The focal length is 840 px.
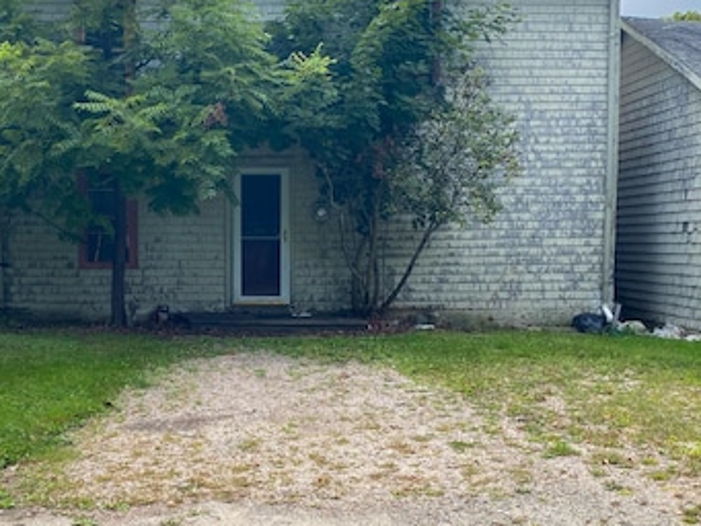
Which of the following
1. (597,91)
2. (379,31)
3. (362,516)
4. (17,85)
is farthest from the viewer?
(597,91)

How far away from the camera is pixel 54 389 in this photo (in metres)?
7.82

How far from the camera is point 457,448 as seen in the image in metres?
6.25

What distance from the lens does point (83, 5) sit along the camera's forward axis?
10.6 m

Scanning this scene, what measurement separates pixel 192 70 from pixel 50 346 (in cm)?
386

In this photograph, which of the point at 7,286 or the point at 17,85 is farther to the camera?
the point at 7,286

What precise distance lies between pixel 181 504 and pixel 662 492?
2.92 meters

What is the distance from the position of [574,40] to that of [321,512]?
1024 centimetres

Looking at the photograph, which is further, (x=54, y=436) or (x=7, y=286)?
(x=7, y=286)

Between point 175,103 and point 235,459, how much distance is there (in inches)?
202

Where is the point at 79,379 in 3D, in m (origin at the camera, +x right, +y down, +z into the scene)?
(-2.79, 1.19, 8.36)

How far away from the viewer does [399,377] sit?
9102 millimetres

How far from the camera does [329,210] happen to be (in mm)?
12921

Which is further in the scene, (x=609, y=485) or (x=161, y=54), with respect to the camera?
(x=161, y=54)

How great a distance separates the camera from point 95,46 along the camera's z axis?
36.6 ft

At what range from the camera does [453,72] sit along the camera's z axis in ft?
40.9

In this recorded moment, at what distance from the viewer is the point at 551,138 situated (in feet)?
43.5

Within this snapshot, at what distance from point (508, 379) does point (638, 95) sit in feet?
23.0

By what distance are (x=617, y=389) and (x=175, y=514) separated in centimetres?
516

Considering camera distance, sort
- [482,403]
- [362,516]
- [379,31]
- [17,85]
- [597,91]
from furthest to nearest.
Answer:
[597,91], [379,31], [17,85], [482,403], [362,516]

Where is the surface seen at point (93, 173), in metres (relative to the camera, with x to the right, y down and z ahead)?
(-3.77, -1.31, 12.10)

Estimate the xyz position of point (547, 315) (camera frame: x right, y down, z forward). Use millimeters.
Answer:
(2995, 823, 13403)

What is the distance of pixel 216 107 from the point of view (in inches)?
388
